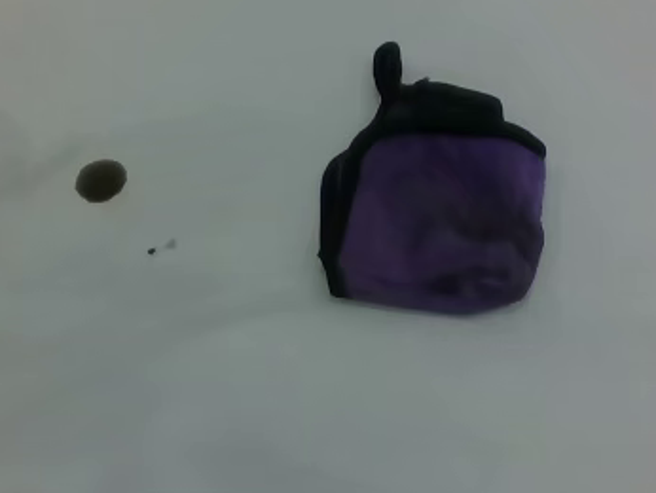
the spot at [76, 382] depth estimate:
55.2 centimeters.
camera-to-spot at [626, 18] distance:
68.6 centimeters.
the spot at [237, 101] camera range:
66.1 centimeters.
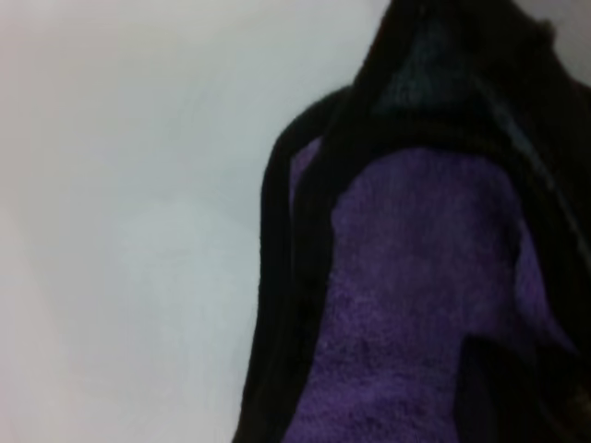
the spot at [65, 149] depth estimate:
16.8 centimeters.
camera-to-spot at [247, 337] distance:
16.1 centimeters.
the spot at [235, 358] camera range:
16.5 centimeters.
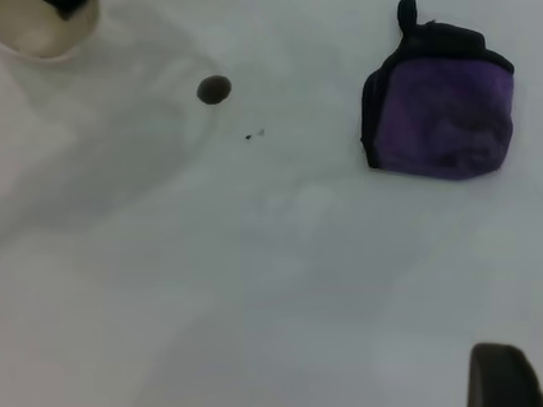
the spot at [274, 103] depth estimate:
61.8 centimeters.
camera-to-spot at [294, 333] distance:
51.1 centimeters.
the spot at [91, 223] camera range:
58.0 centimeters.
